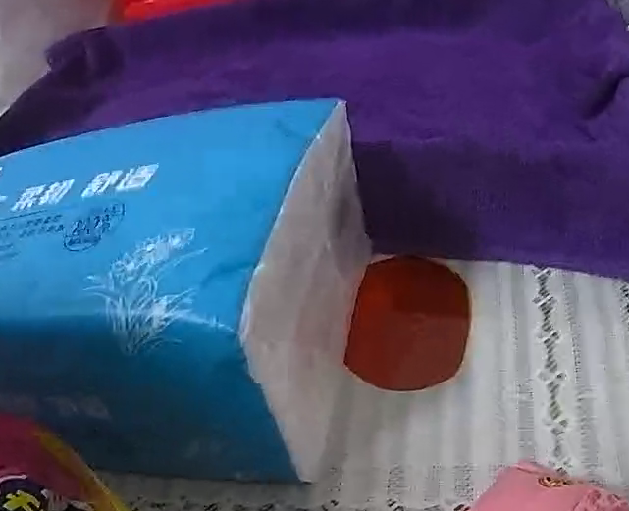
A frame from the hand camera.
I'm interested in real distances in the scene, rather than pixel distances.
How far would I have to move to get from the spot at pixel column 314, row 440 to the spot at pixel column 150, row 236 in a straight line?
Around 6.1 cm

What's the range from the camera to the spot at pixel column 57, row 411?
Around 14.2 cm

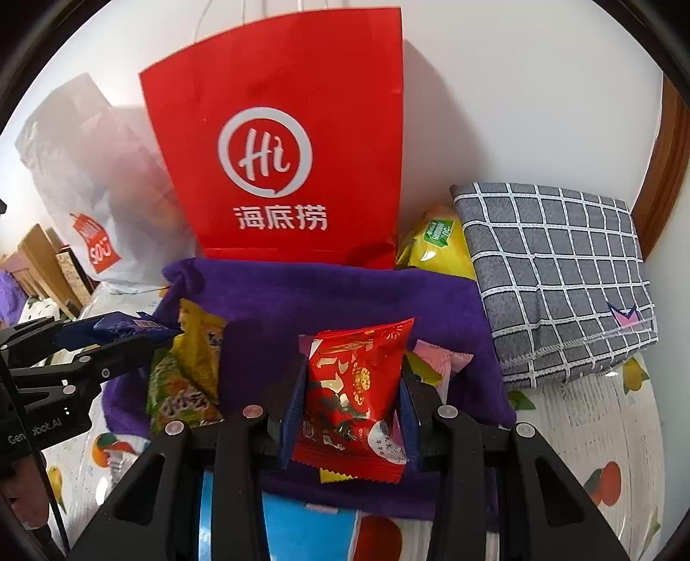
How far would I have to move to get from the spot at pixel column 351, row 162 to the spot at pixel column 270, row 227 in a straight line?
Around 10.4 cm

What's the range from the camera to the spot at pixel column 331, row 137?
Around 17.5 cm

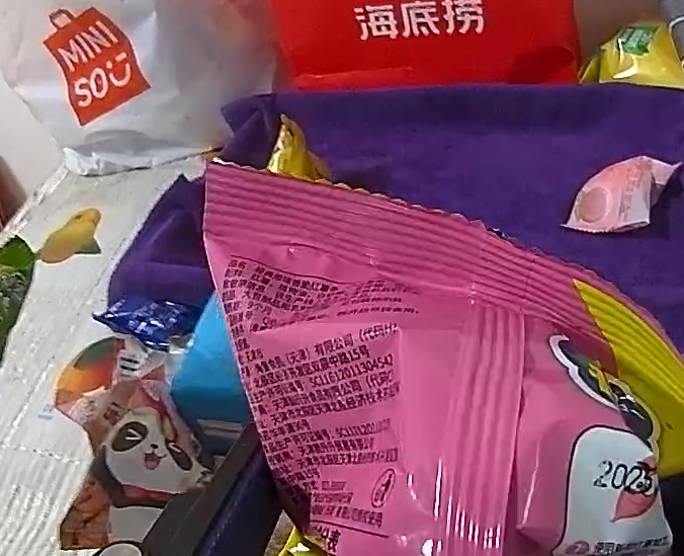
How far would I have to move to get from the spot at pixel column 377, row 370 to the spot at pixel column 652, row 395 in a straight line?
Around 4.1 cm

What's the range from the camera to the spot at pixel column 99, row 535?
Around 20.2 cm

